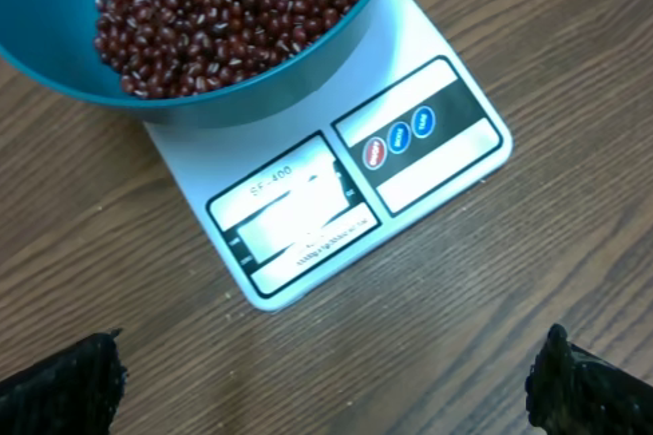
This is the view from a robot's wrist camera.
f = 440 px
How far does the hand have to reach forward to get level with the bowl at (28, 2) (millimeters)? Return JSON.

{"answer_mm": 124}

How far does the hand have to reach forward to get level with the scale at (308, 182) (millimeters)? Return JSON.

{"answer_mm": 124}

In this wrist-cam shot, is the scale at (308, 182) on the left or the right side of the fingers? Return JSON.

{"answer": "left"}

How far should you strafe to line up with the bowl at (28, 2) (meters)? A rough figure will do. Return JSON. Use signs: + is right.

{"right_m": -0.12}

